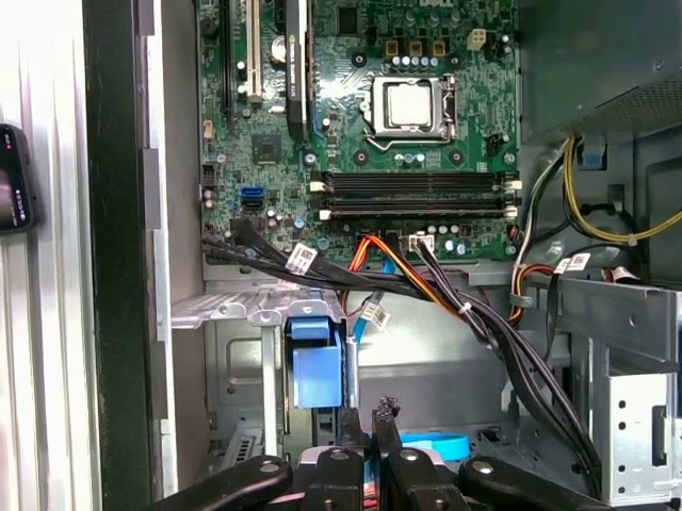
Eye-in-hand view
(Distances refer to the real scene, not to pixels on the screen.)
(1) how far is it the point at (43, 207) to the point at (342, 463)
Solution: 0.326m
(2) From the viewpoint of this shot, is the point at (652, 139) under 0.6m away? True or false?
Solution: True
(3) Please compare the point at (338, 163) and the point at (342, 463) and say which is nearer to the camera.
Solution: The point at (342, 463)
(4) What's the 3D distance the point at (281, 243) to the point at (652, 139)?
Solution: 0.307m
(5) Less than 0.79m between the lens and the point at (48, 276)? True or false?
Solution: True
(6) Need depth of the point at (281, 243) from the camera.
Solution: 0.320m
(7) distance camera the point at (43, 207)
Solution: 0.320m
